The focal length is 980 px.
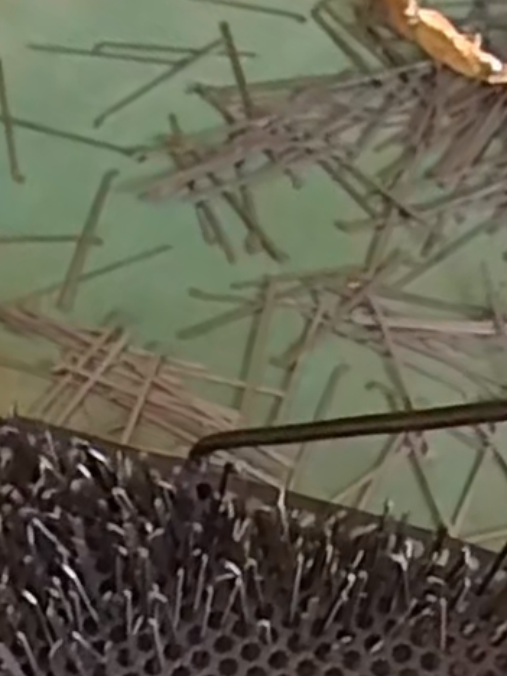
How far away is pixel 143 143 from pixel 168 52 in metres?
0.082

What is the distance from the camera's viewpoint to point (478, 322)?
0.570 m

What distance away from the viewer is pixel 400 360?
0.558m

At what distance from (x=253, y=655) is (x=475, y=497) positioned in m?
0.177

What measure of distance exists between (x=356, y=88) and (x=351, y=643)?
414 millimetres

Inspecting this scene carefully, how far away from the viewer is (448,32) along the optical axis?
66.2 centimetres

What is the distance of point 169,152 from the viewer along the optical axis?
658 mm

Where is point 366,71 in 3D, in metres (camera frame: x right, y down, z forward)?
(0.075, -0.172, 0.692)

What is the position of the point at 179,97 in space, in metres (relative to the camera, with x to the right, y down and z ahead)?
(-0.048, -0.154, 0.688)

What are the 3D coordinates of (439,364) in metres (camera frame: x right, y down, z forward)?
(0.105, 0.016, 0.556)

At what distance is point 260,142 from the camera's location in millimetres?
659

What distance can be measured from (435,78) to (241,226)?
17.1 centimetres

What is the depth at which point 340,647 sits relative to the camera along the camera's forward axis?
37.8cm

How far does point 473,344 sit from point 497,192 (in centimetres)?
11.4

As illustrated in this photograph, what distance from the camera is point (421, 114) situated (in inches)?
26.18

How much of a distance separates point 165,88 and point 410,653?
1.447 ft

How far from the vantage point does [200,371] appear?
0.559m

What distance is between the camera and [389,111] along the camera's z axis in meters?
0.668
